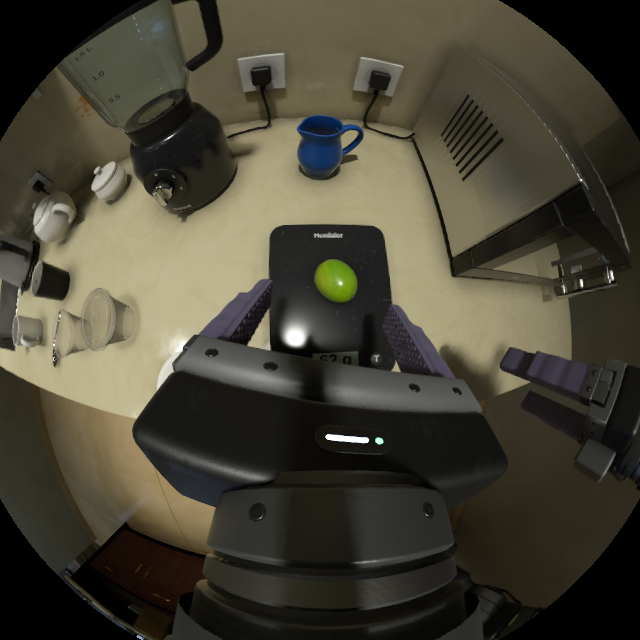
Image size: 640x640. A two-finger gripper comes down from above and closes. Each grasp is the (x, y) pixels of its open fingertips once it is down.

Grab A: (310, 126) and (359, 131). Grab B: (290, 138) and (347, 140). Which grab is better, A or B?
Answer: B

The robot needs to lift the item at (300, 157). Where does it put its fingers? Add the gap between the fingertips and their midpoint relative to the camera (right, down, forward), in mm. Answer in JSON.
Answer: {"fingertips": [[291, 139], [347, 144]], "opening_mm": 87, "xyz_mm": [-1, -272, 259]}

